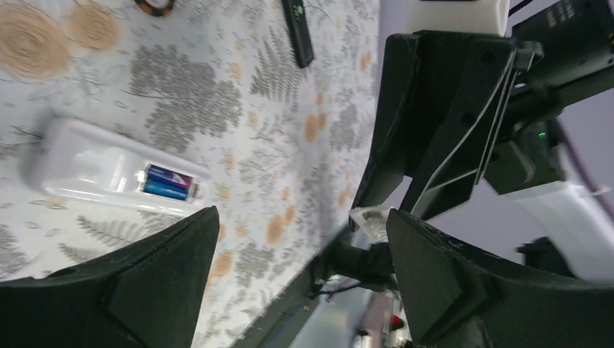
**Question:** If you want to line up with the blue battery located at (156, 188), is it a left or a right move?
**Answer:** left

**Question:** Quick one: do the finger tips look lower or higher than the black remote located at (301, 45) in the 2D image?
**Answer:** lower

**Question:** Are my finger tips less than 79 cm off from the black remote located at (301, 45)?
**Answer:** yes

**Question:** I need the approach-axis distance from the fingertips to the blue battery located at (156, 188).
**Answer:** 0.065 m

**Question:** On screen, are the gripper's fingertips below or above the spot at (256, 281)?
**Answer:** above

